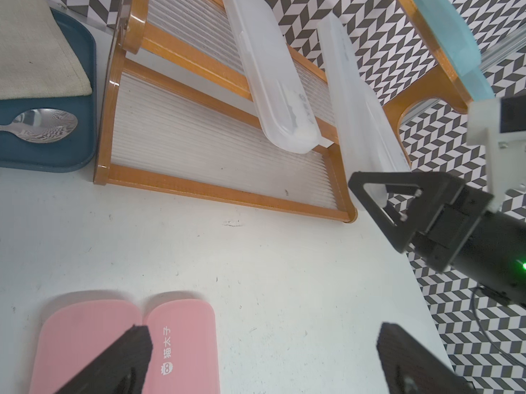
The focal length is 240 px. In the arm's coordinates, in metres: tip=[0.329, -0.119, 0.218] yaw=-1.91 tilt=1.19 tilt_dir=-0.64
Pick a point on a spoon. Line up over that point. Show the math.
Spoon: pixel (39, 126)
Where the gripper would land: (124, 355)
Offset right in the image ≈ -0.140 m
Offset up in the image ≈ 0.178 m
Image right, in the arm's axes = (cos(yaw), sin(yaw)) = (cos(-1.91), sin(-1.91)) = (-0.333, -0.943)
Image up, in the arm's axes = (-sin(yaw), cos(yaw)) = (0.943, -0.333)
Move = offset right × image right + offset up × image up = -0.140 × (-0.333, -0.943) + 0.178 × (0.943, -0.333) = (0.214, 0.073) m
New position = tip + move = (0.329, -0.119) + (0.214, 0.073) = (0.543, -0.046) m
Distance to move = √(0.214² + 0.073²) = 0.226 m
Already lined up (within 0.02 m)? 0.226 ≥ 0.02, so no
